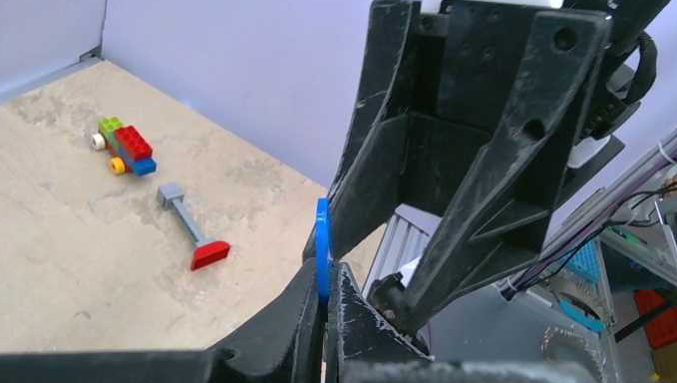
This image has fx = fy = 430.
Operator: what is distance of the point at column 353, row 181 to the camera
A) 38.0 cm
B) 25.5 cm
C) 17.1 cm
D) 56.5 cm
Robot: C)
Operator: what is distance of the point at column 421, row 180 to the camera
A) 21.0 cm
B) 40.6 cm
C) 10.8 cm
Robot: A)
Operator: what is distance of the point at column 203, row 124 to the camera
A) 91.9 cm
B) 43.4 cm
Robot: A)
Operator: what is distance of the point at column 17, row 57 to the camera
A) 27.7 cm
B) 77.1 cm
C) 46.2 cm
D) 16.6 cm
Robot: B)
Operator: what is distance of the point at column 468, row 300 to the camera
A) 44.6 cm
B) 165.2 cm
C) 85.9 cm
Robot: C)
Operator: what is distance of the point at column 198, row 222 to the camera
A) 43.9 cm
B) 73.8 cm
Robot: B)
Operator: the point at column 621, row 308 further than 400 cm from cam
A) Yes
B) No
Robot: B)
